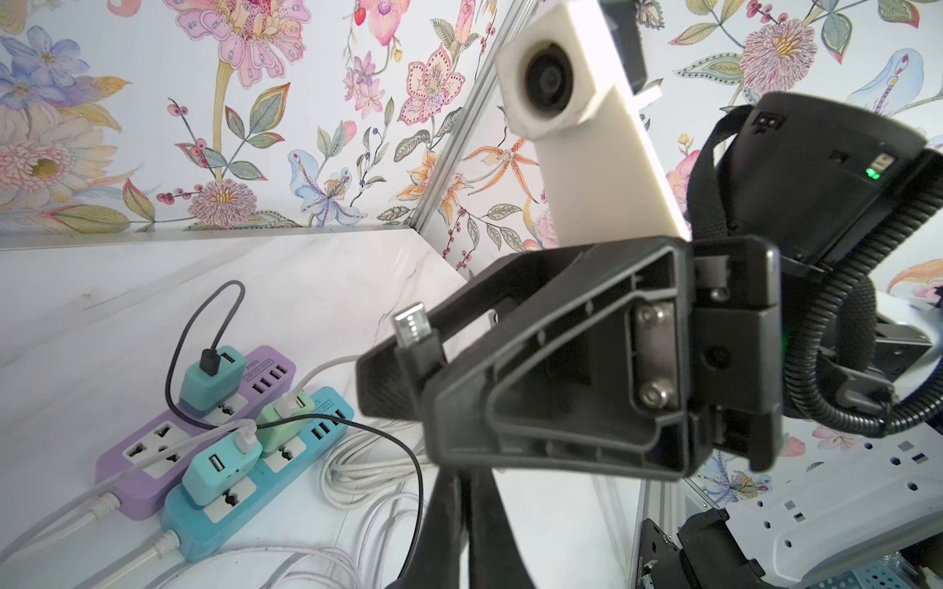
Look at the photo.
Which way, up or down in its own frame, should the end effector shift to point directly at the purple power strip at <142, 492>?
down
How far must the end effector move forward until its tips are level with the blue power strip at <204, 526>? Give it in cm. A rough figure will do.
8
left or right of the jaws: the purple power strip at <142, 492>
left
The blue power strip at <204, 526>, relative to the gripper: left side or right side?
left
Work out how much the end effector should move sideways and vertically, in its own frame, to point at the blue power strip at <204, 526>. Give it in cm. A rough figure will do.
19 to the left, then 17 down
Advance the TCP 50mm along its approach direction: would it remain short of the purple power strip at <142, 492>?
yep
